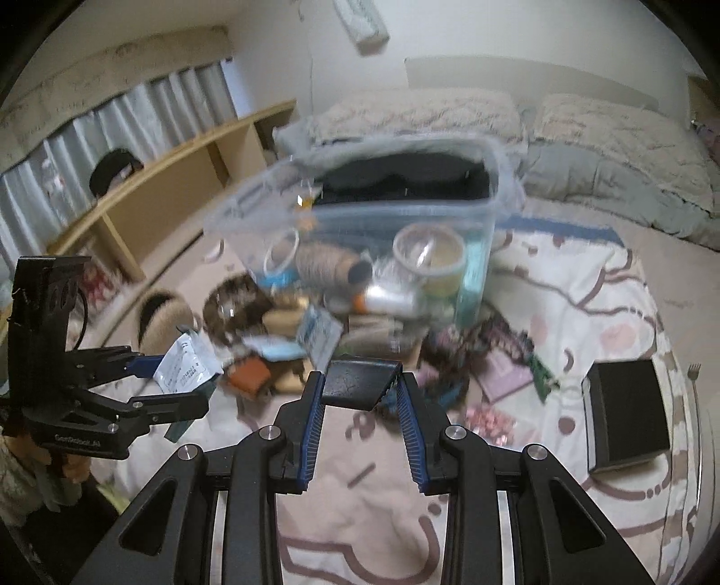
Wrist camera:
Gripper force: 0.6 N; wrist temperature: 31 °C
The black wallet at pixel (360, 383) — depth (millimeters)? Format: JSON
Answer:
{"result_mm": 111}
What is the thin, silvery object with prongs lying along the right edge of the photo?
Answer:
It is a metal fork.
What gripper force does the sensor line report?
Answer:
0.6 N
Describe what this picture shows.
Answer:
A black gripper holds a small dark item over a bed covered with assorted clutter around a clear plastic bin, with a second gripper at the left.
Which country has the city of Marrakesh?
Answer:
Morocco
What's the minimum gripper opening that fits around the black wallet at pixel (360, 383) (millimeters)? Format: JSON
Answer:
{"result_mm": 27}
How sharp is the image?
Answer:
Rather soft and slightly blurry.
